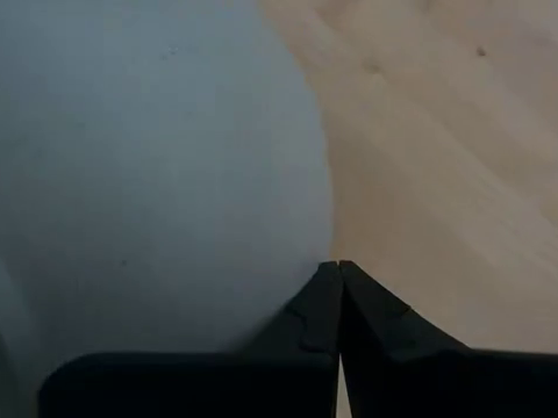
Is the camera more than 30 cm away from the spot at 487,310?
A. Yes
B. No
B
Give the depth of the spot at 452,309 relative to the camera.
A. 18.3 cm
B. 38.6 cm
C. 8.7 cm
A
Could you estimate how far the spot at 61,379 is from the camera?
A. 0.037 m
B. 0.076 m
A
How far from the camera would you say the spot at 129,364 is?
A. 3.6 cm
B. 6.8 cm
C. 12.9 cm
A
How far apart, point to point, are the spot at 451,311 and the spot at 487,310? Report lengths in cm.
1.7 cm.
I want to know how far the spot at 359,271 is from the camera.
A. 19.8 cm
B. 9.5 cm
B
